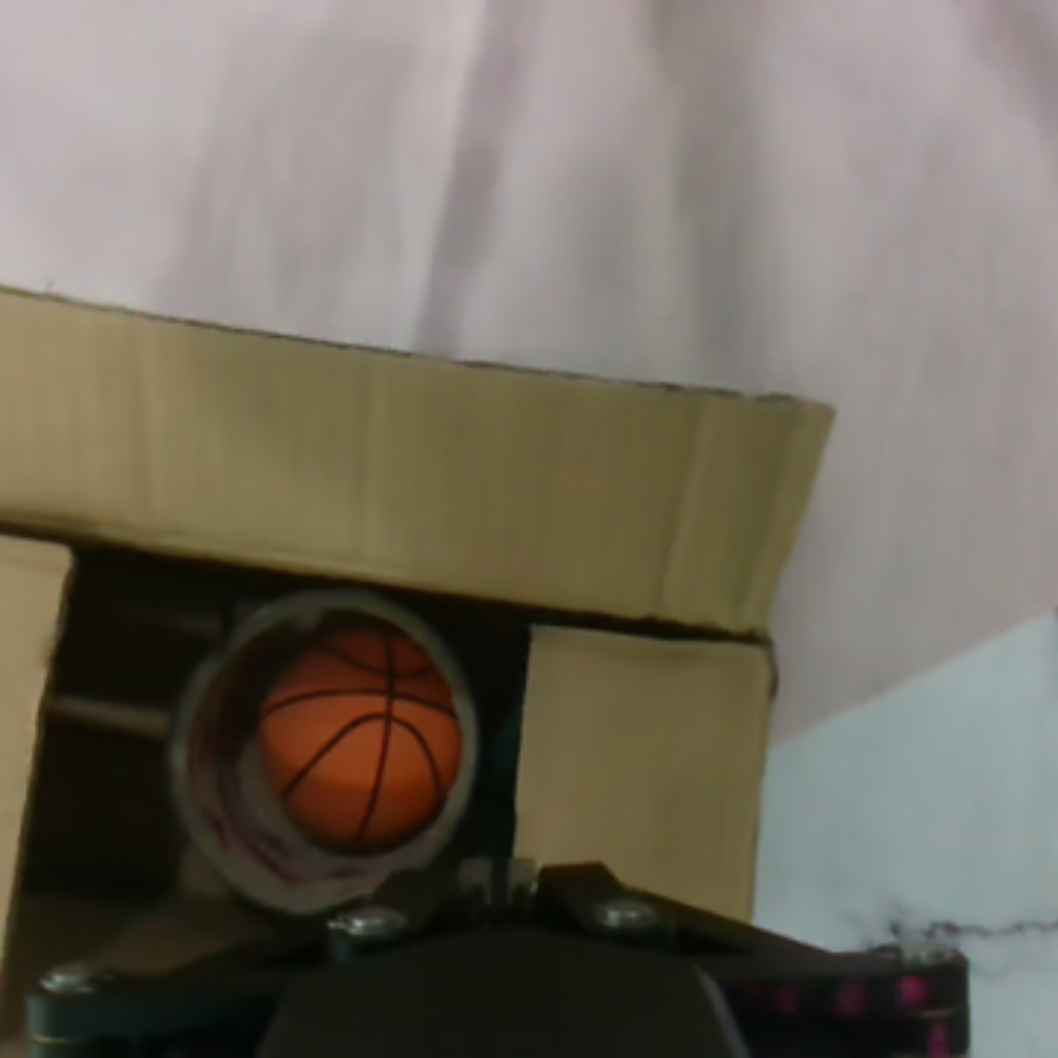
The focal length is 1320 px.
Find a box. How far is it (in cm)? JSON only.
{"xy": [60, 436], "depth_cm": 26.6}
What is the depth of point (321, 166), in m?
0.42
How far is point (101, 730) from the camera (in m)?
0.41
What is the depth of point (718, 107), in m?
0.42
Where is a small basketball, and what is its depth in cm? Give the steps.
Location: (360, 733)
Edge pixels: (314, 644), (410, 836)
Size in the image = sqrt((410 - 314)**2 + (836 - 644)**2) = 215 px
Actual size ~ 5.9 cm
Distance = focal length * actual size / size in the image = 1320 * 5.9 / 215 = 36.2 cm
